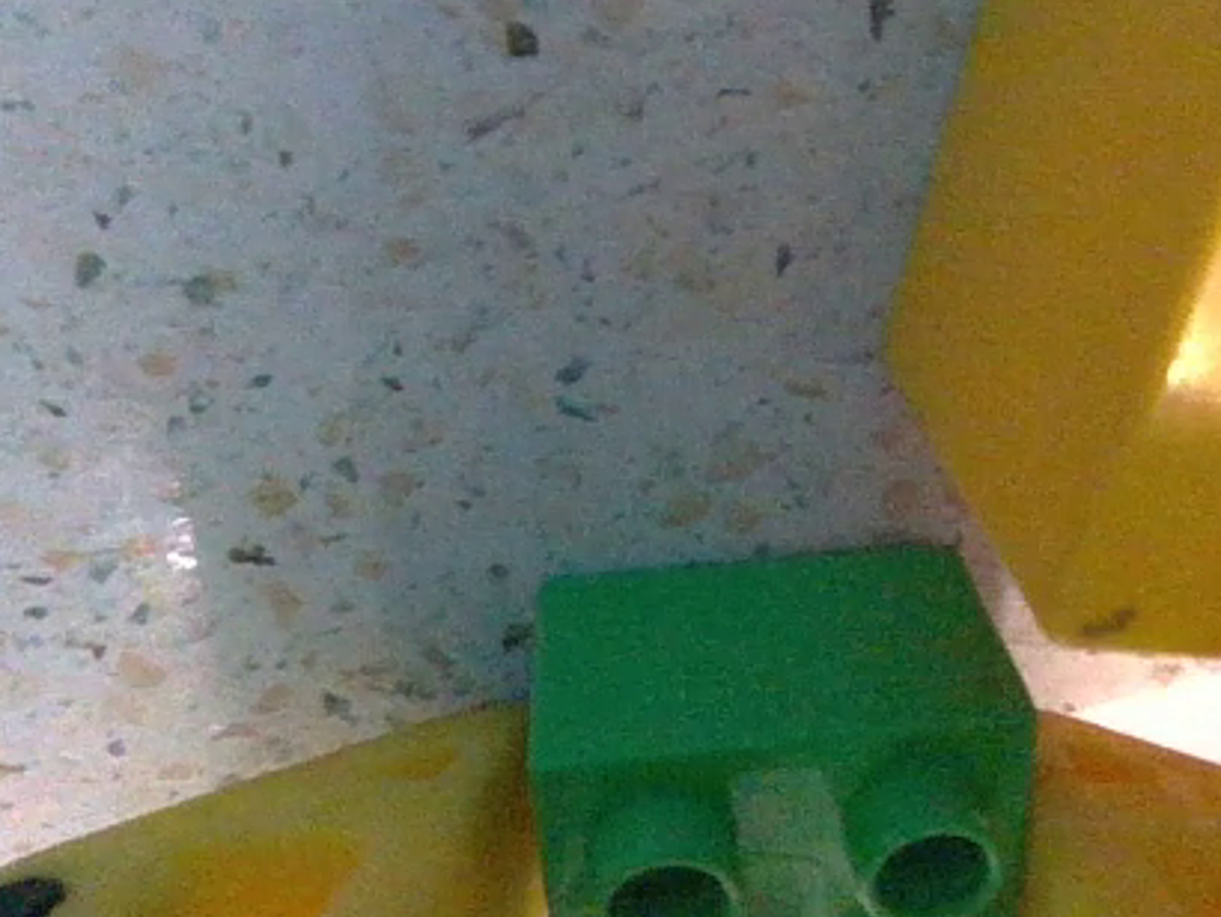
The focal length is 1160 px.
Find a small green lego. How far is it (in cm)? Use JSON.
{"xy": [781, 751], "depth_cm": 7.1}
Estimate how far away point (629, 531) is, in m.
0.08
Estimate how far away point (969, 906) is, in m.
0.07
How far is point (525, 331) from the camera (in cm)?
7.6
